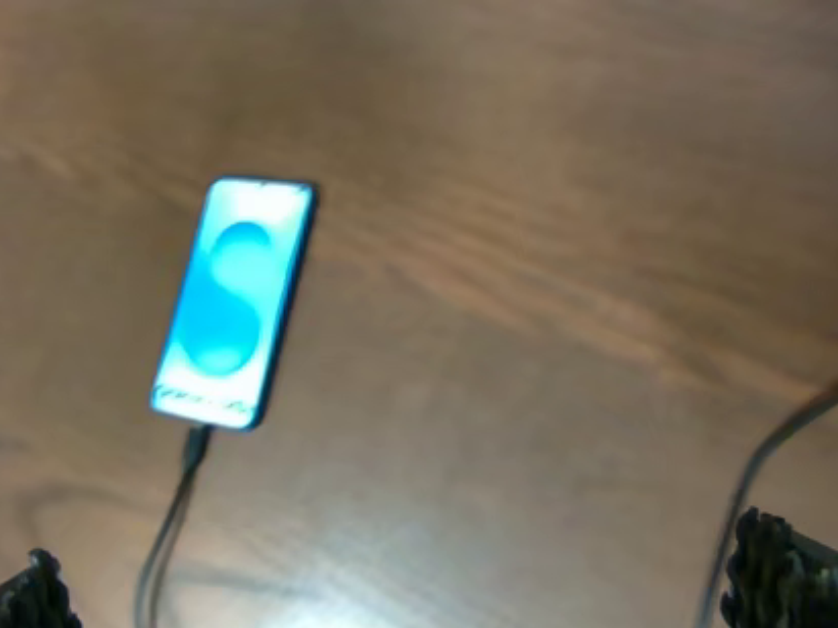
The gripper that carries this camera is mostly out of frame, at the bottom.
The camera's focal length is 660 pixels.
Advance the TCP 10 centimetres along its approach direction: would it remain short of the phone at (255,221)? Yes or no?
yes
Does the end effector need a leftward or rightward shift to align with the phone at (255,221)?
left
